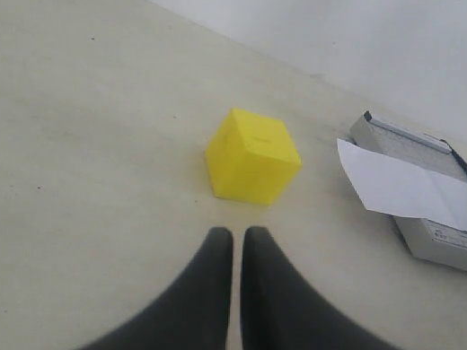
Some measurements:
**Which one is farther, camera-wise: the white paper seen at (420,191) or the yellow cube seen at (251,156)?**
the white paper

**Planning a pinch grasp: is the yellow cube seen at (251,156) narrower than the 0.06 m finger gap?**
no

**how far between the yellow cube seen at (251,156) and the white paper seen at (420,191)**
0.273 m

